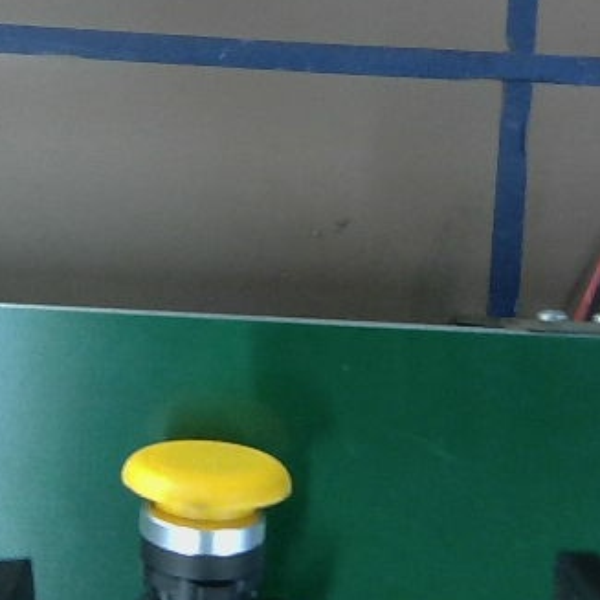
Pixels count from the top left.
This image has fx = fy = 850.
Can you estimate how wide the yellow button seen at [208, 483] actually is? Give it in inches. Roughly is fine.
1
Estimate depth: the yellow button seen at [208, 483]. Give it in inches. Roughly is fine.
8
